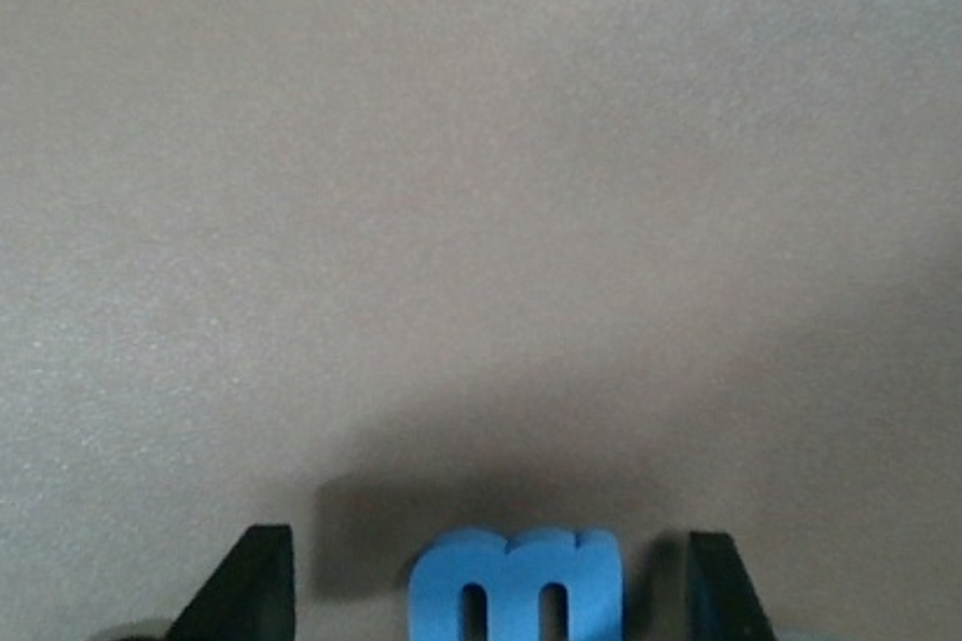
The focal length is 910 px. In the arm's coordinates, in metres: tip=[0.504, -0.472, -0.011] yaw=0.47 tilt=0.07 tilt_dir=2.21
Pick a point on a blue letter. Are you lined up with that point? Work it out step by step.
Blue letter: at (518, 602)
Spot straight below the gripper: (488, 593)
Error right in the image ≈ 0.006 m
Error up in the image ≈ 0.004 m
Image right, in the arm's axes = (cos(yaw), sin(yaw)) = (cos(0.47), sin(0.47)) = (0.892, 0.453)
Image up, in the arm's axes = (-sin(yaw), cos(yaw)) = (-0.453, 0.892)
Move = error right · image right + error up · image up = 0.006 · (0.892, 0.453) + 0.004 · (-0.453, 0.892) = (0.004, 0.006) m
New position = tip + move = (0.504, -0.472) + (0.004, 0.006) = (0.508, -0.466) m
Distance to move = √(0.004² + 0.006²) = 0.007 m
Lined up (within 0.02 m)? 0.007 < 0.02, so yes
